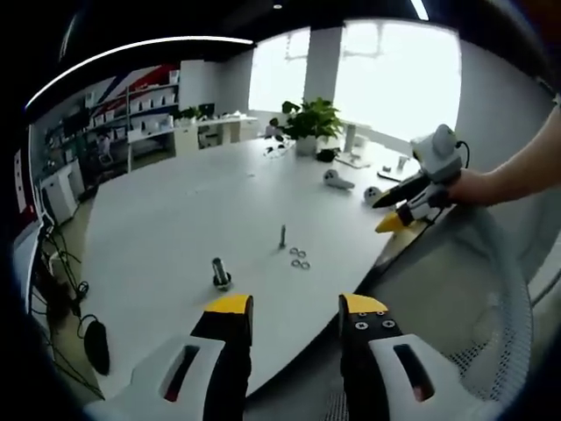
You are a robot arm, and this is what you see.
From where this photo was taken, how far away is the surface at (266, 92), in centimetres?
326.2 cm

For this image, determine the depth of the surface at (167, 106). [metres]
3.504 m

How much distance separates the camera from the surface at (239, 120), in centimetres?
298.2 cm

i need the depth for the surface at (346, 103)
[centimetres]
224.0 cm

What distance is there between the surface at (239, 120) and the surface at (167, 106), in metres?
2.721 m

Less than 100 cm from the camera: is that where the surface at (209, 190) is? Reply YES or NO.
YES

